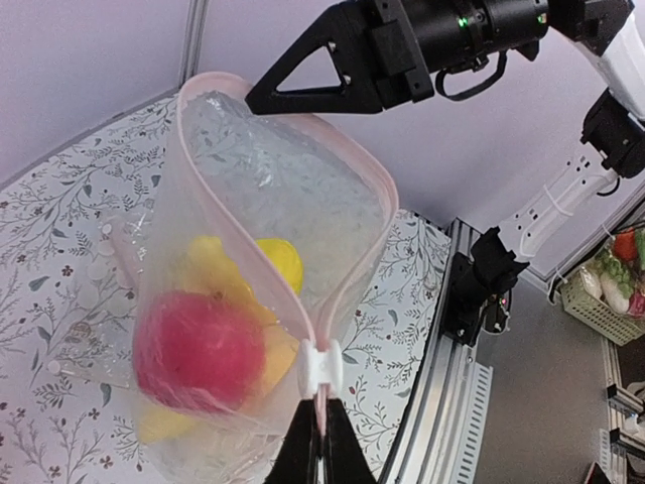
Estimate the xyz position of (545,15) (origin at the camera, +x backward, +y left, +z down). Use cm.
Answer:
(-15.3, -14.4, -14.1)

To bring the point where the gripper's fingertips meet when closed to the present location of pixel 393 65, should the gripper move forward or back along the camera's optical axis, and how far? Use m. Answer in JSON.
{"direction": "forward", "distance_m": 0.066}

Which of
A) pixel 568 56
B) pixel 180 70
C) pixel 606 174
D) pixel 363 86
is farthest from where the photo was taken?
pixel 180 70

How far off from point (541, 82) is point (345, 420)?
2.168 ft

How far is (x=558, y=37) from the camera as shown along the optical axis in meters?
0.429

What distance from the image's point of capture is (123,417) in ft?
0.959

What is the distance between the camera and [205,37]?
694mm

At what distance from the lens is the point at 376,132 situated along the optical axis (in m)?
0.682

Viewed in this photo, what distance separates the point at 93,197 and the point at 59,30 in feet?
0.961

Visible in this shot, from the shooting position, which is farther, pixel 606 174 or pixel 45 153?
pixel 45 153

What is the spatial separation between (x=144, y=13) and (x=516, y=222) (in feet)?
2.514

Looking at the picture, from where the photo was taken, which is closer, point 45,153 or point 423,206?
point 45,153

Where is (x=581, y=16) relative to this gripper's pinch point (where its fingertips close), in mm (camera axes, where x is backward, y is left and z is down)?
(-47, -164, -190)

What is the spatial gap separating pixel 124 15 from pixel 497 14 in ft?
2.108

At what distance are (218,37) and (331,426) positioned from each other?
0.829 metres

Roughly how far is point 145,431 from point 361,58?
376 mm

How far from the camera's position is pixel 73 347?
317 millimetres

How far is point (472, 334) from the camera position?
20.23 inches

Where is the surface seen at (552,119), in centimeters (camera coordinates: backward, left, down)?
(-52.3, -44.4, -22.4)

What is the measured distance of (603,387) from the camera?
1.740 feet

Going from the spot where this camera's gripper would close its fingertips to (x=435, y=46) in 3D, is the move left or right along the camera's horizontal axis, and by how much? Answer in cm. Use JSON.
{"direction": "right", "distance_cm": 6.6}

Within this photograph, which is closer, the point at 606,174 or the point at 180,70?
the point at 606,174

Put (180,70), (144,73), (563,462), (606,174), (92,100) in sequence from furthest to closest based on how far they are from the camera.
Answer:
(180,70)
(144,73)
(92,100)
(563,462)
(606,174)

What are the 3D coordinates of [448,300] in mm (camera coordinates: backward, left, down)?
(-547, -220, 107)

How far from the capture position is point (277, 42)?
2.103 feet

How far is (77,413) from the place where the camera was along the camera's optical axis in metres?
0.273

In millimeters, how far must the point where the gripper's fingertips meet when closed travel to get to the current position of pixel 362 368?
358
